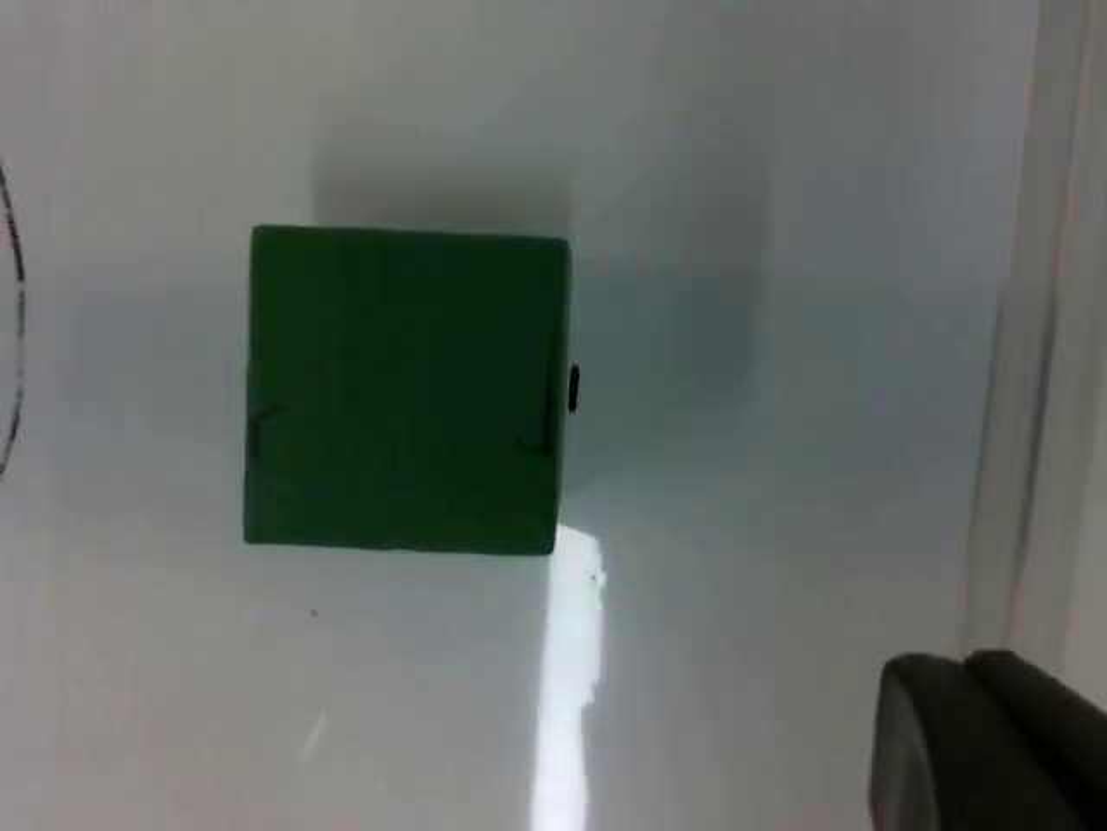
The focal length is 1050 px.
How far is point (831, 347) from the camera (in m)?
0.214
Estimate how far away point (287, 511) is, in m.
0.171
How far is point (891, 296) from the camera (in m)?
0.213
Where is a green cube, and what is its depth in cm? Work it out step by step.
Location: (407, 388)
Opposite edges: (407, 549), (416, 230)
Size in the image = √((416 − 407)² + (549 − 230)²) = 319 px
Real size ≈ 5.1 cm
Distance from the camera = focal length × real size ÷ size in the image = 1050 × 5.1 ÷ 319 = 16.8 cm
